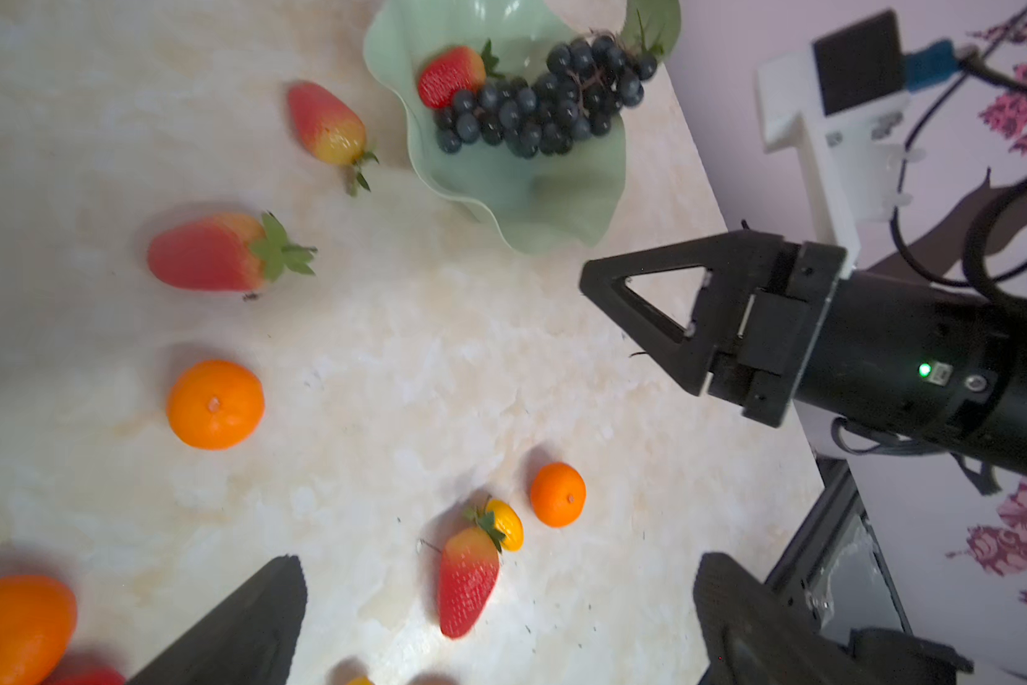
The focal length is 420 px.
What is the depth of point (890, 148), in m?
0.168
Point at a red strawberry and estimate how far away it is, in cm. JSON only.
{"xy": [451, 75], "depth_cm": 32.4}
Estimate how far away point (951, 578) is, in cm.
54.2
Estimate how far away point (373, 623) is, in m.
0.249
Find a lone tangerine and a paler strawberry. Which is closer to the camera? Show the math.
Lone tangerine: at (213, 406), depth ≈ 20.3 cm
Paler strawberry: at (328, 122), depth ≈ 26.5 cm
Comparison: 20.3 < 26.5
Closer: lone tangerine
